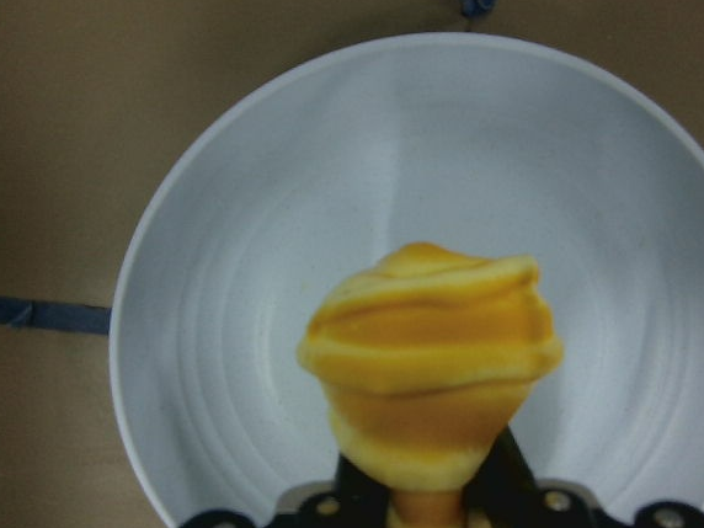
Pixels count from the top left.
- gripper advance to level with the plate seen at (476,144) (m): 0.033
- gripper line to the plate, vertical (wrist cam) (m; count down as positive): -0.088
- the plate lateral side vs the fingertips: right
